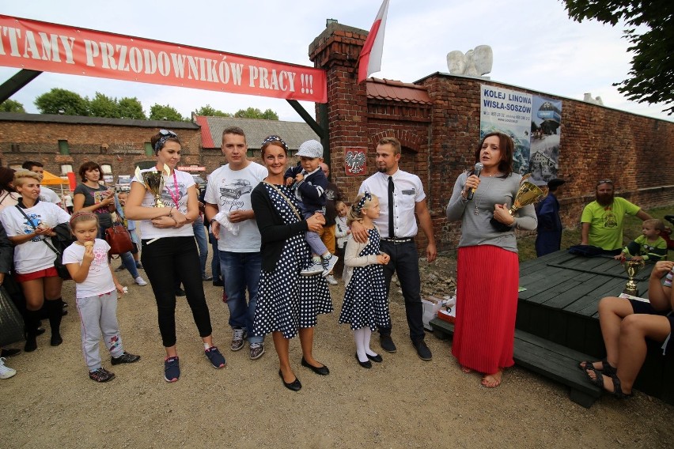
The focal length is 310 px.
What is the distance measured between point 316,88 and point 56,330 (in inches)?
185

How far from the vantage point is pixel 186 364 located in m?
2.95

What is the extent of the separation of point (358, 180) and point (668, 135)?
16.3 m

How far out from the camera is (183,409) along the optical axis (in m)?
2.39

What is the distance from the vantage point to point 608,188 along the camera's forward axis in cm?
435

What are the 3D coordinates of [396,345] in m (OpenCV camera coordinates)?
(0.64, 1.29, 3.25)

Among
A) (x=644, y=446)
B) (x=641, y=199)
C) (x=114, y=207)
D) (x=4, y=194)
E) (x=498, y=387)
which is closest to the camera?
(x=644, y=446)

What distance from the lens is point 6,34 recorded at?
10.3 feet

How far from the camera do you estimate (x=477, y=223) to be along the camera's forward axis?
2.59m

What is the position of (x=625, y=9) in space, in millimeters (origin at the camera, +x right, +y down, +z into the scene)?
(5756, -4303, 6094)

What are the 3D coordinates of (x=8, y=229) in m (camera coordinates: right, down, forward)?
(-3.25, 0.05, 3.02)

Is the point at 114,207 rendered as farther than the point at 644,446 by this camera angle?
Yes

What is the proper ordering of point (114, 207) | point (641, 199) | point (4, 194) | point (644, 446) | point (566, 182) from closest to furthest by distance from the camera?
point (644, 446) < point (4, 194) < point (114, 207) < point (566, 182) < point (641, 199)

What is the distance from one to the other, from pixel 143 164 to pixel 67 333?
2673cm

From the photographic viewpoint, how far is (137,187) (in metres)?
2.47

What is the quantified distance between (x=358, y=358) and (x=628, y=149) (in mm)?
13799

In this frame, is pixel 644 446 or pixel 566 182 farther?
pixel 566 182

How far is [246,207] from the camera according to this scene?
2924 millimetres

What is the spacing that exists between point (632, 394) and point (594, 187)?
10169 millimetres

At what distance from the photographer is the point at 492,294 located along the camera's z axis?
8.32 feet

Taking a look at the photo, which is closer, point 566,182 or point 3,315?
point 3,315

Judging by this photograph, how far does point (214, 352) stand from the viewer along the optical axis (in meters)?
2.95

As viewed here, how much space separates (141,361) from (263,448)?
1767mm
